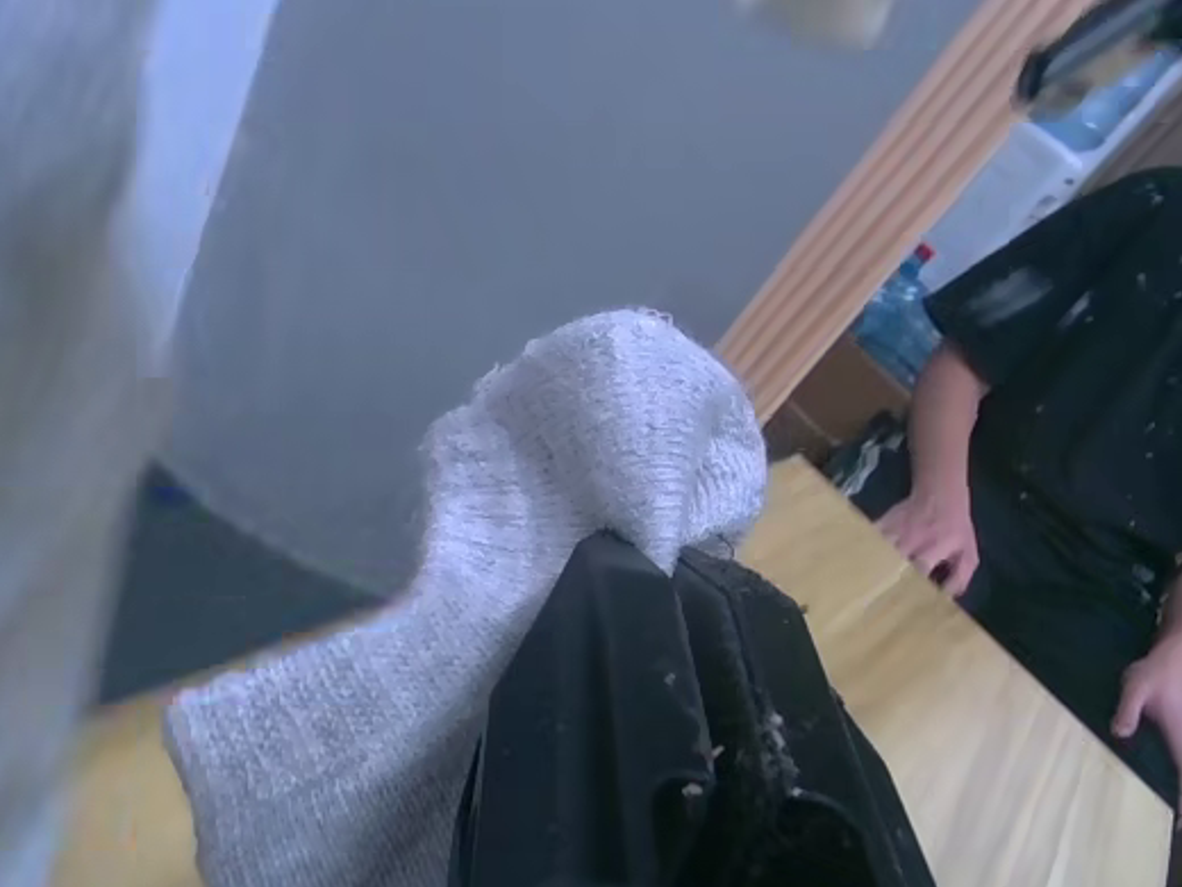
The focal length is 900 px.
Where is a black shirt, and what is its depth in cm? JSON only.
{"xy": [1130, 330], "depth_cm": 89.5}
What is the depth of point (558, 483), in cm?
10.6
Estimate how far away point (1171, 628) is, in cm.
95.4
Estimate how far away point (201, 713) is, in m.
0.09
